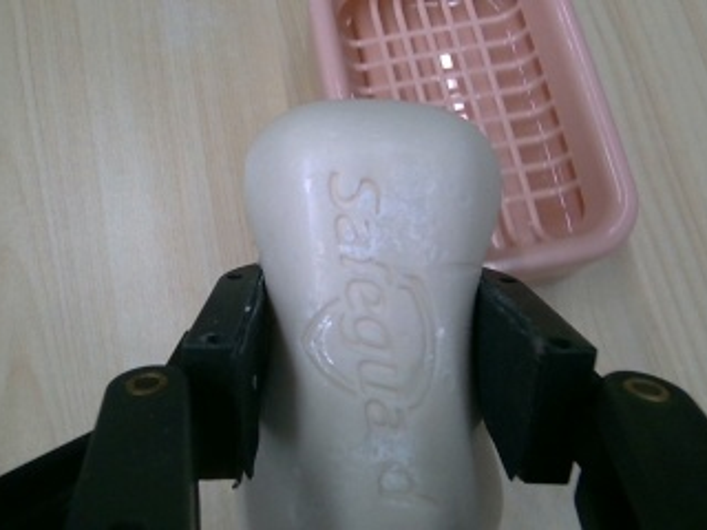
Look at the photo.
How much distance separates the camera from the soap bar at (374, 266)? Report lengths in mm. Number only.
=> 73
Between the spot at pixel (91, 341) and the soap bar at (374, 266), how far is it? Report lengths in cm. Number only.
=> 13.5
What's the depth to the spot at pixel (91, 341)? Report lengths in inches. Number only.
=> 6.5
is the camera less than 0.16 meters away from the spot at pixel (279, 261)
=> Yes
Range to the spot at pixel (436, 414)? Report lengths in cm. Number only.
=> 7.3
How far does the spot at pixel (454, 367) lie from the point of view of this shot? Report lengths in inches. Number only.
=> 3.0
